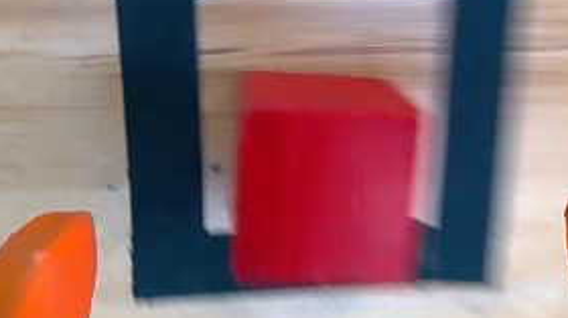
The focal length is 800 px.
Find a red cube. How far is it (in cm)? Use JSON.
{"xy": [329, 142], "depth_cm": 16.9}
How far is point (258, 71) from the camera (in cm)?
20.4
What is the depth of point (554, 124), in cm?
21.4
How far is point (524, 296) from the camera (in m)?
0.230
